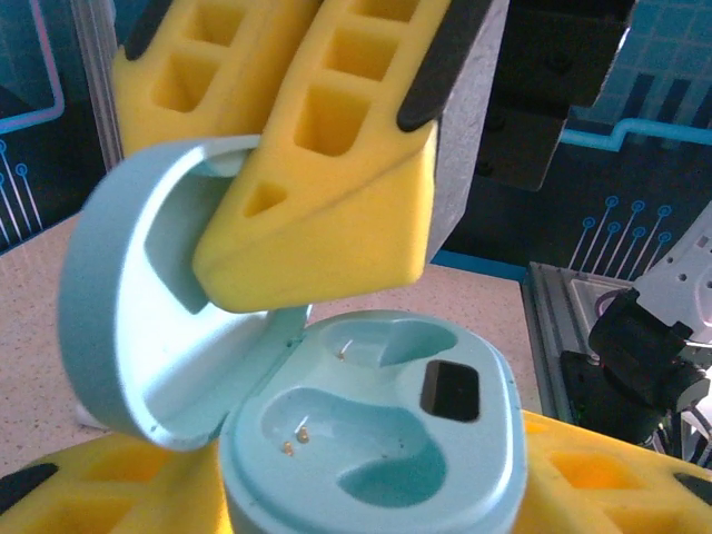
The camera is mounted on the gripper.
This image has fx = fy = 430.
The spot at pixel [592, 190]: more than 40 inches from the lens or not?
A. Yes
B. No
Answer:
B.
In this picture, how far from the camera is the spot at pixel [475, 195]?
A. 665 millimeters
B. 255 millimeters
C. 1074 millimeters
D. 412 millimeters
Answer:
A.
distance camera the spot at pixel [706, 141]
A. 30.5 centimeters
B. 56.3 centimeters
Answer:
B.
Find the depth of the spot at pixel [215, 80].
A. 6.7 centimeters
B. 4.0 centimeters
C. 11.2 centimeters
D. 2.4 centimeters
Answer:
A.
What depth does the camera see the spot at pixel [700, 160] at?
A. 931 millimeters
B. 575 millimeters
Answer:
B.
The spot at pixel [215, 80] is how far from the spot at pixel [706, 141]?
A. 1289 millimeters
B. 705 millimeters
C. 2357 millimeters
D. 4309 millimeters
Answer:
B.
